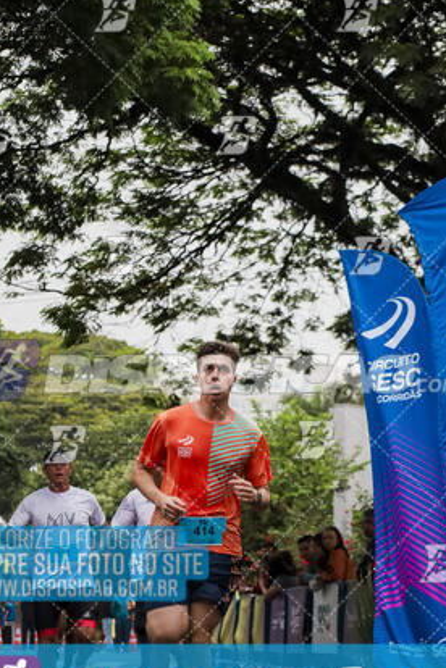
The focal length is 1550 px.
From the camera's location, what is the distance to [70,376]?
63.9 ft

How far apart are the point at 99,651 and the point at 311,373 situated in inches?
353

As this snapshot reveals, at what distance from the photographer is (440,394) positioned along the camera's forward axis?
302 inches

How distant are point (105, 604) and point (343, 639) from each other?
1.79m

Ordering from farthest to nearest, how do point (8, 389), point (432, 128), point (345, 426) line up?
point (345, 426)
point (8, 389)
point (432, 128)

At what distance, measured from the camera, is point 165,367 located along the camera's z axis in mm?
17649

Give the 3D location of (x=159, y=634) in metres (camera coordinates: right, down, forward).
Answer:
(-0.29, 1.36, 7.06)

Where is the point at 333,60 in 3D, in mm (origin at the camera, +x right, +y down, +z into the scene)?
(1239, -3065, 17281)

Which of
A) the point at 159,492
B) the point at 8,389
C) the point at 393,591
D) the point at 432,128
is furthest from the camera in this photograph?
the point at 8,389

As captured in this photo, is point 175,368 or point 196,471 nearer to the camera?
point 196,471

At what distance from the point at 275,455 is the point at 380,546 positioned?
35.2 m

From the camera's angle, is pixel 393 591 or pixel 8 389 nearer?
pixel 393 591

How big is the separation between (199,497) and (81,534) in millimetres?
2816

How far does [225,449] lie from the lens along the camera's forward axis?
731 centimetres

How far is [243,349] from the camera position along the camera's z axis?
18045 millimetres

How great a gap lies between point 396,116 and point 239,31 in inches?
77.8

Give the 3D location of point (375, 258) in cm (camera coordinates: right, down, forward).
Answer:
(104, -51, 1053)

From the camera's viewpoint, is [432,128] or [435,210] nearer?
[435,210]

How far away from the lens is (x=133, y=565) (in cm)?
842

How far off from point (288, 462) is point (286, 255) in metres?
26.8

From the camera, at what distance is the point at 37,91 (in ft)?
47.7

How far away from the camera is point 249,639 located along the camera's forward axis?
550 inches

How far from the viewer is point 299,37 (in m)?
17.6
